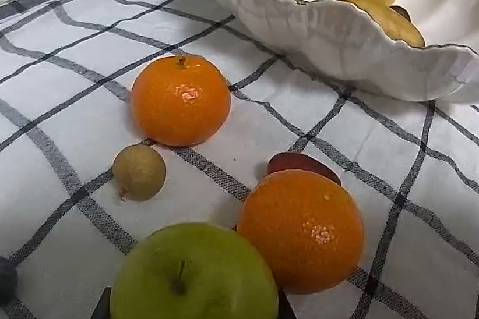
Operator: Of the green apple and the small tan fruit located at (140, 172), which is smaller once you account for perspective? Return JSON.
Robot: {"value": "small tan fruit"}
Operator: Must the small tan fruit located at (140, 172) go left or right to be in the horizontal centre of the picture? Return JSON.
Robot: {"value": "right"}
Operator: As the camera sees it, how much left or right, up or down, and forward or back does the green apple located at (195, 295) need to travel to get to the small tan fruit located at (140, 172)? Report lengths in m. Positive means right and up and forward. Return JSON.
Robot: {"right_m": -0.022, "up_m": 0.036, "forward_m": 0.059}
